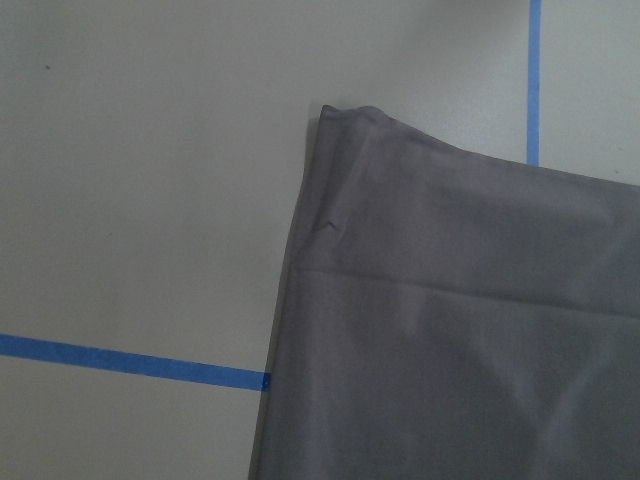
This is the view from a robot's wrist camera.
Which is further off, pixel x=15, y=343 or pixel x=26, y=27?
Pixel x=26, y=27
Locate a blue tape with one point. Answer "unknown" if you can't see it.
x=131, y=361
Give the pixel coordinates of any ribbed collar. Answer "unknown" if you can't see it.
unknown
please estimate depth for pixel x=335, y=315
Approx. 27.4 centimeters
